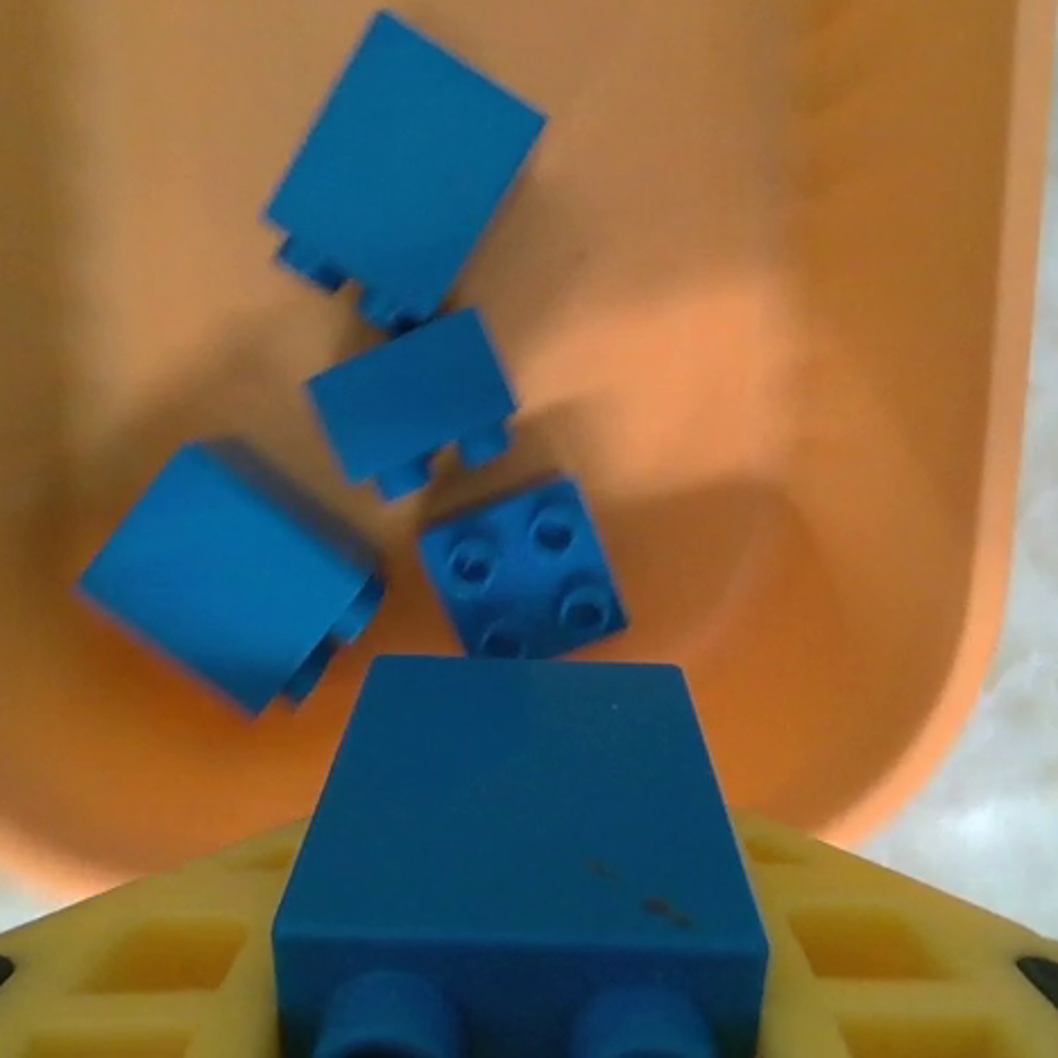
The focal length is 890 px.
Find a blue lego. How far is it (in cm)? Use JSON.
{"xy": [522, 846], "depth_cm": 6.6}
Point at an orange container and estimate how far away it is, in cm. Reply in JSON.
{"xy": [850, 311], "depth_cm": 16.3}
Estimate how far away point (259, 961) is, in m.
0.06
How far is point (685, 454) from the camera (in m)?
0.18
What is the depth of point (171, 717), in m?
0.16
